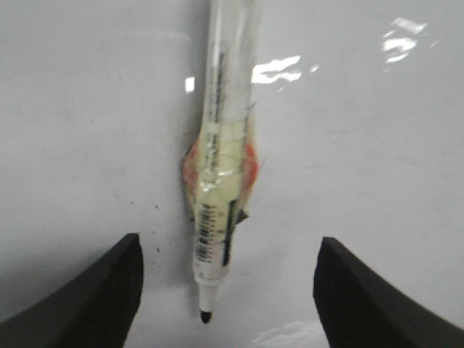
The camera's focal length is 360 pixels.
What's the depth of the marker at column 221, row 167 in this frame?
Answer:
about 12.6cm
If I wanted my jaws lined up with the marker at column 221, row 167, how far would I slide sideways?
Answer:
left by 0.3cm
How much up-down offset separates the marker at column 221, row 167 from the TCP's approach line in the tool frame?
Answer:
up by 2.5cm
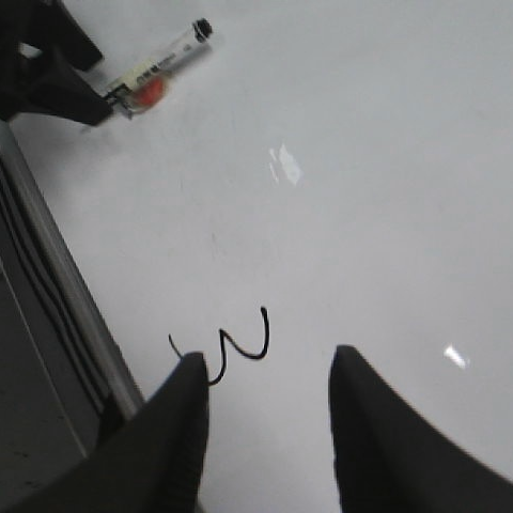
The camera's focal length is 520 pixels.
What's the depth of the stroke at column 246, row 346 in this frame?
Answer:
about 35.2cm
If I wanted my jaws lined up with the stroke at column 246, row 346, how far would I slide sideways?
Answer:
left by 1.7cm
